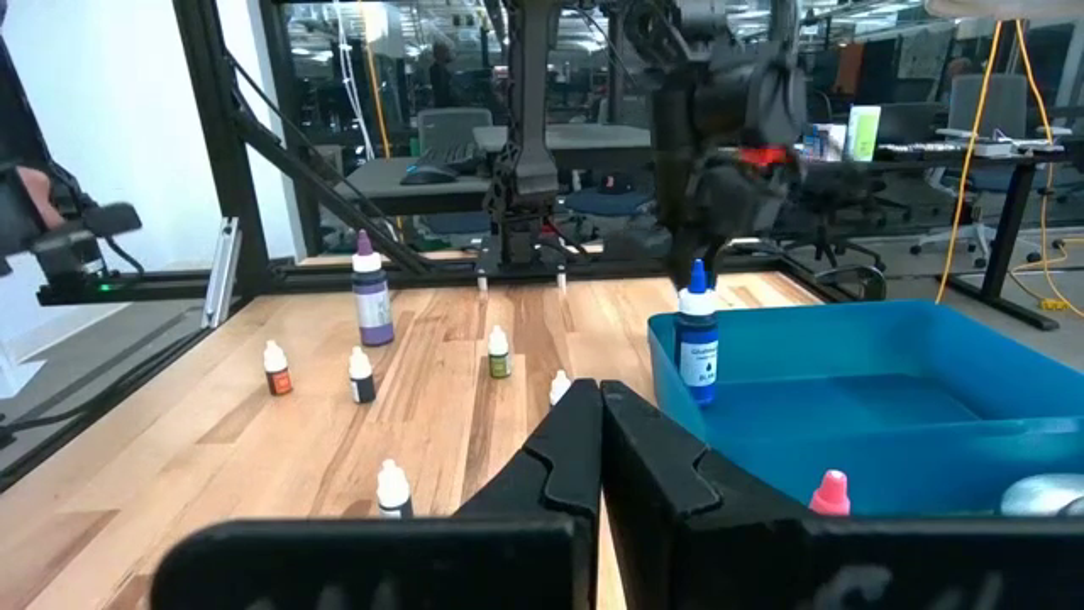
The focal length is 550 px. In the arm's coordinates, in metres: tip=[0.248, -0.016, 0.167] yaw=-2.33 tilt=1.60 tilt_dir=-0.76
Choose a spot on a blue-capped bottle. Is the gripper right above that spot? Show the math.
Blue-capped bottle: pixel (698, 331)
Where the gripper would land: below the image
Offset right in the image ≈ 0.105 m
Offset up in the image ≈ 0.302 m
Image right, in the arm's axes = (cos(yaw), sin(yaw)) = (cos(-2.33), sin(-2.33)) = (-0.688, -0.725)
Image up, in the arm's axes = (-sin(yaw), cos(yaw)) = (0.725, -0.688)
Move = offset right × image right + offset up × image up = 0.105 × (-0.688, -0.725) + 0.302 × (0.725, -0.688) = (0.147, -0.284) m
New position = tip + move = (0.248, -0.016) + (0.147, -0.284) = (0.395, -0.300) m
Distance to move = √(0.147² + (-0.284)²) = 0.320 m
Lined up (within 0.02 m)? 0.320 ≥ 0.02, so no
